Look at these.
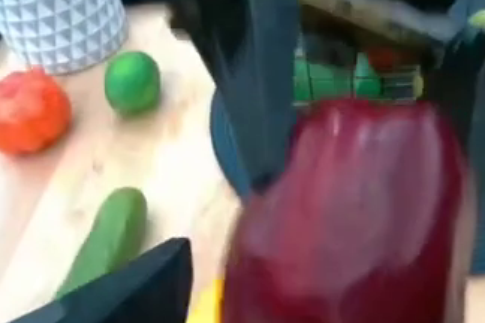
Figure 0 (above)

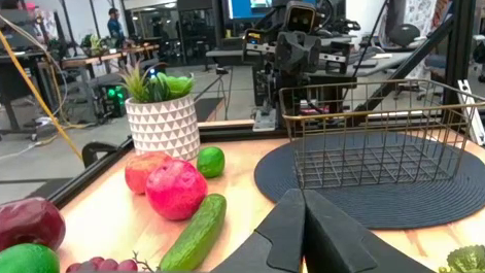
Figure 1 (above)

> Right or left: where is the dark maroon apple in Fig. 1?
Left.
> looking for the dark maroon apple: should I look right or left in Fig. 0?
Right.
